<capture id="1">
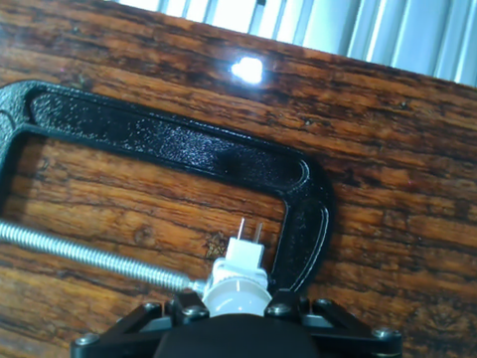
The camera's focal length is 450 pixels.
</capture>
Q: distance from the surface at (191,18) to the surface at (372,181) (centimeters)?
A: 20.8 cm
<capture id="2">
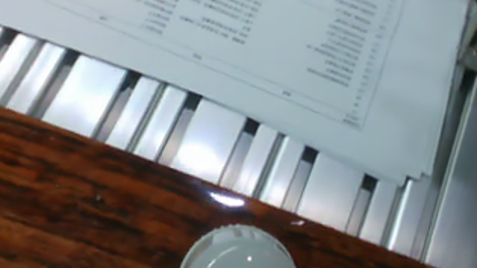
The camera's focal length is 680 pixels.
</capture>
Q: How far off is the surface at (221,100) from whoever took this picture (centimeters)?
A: 42.2 cm
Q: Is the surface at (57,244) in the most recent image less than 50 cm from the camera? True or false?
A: True
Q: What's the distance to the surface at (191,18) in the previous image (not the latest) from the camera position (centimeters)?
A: 38.6 cm
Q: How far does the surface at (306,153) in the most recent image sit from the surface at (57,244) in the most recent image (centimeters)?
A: 15.4 cm
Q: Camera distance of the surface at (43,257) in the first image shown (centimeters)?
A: 36.3 cm
